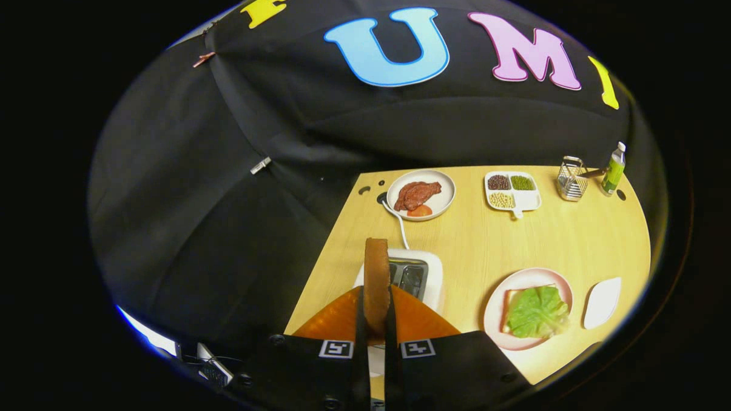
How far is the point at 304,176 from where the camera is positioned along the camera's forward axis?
849mm

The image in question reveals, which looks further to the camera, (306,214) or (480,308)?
(306,214)

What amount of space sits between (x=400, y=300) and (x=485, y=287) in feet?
1.06

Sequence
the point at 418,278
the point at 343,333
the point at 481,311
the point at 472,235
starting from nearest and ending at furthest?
the point at 343,333 < the point at 418,278 < the point at 481,311 < the point at 472,235

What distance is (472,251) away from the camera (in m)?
0.39

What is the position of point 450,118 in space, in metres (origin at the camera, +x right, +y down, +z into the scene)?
(0.248, -0.302, 0.503)

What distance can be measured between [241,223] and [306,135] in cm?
45.9

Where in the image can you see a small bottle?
[614,168]

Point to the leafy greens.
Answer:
(537, 311)

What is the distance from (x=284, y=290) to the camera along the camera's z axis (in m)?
0.77

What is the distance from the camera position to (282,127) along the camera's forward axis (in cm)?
66.3

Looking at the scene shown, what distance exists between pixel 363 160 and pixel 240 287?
76.2 cm

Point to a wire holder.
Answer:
[572, 178]

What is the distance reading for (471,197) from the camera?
19.83 inches

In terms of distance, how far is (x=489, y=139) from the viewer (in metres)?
0.51

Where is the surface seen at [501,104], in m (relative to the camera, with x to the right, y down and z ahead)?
(0.380, -0.337, 0.395)

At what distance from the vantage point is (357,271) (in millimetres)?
475

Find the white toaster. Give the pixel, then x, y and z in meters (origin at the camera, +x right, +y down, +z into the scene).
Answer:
[419,275], at (0.071, 0.107, 0.244)

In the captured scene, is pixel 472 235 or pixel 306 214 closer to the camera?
pixel 472 235

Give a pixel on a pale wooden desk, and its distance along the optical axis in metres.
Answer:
(489, 245), 0.384 metres

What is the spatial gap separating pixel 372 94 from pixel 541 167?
60.5 centimetres

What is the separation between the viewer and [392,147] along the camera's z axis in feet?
2.19

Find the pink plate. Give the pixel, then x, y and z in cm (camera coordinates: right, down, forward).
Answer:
[494, 311], at (23.6, 22.8, 26.0)
